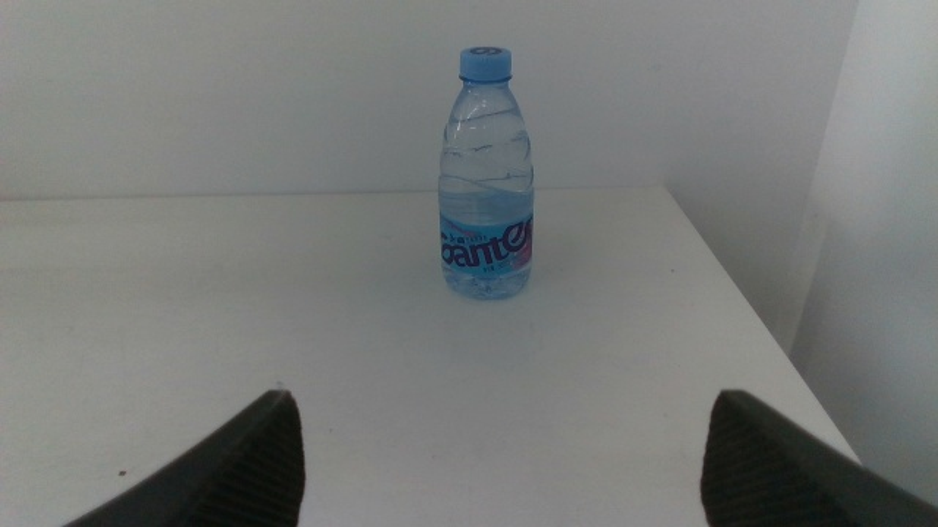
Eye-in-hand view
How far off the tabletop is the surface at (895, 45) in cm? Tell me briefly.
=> Its height is 14.5 centimeters.
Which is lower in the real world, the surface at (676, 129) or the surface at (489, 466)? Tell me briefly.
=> It's the surface at (489, 466).
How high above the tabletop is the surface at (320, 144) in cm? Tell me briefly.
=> It's 4.5 centimeters up.
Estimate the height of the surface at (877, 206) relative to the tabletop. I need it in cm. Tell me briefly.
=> It's 2.6 centimeters up.
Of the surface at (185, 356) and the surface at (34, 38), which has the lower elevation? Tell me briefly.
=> It's the surface at (185, 356).
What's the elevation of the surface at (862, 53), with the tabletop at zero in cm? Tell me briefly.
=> It's 13.1 centimeters up.
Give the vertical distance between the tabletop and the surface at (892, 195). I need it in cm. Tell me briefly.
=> Its height is 4.0 centimeters.
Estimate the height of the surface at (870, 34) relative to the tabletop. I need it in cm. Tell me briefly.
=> It's 14.6 centimeters up.
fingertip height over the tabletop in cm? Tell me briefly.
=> The tips are 16.6 centimeters up.
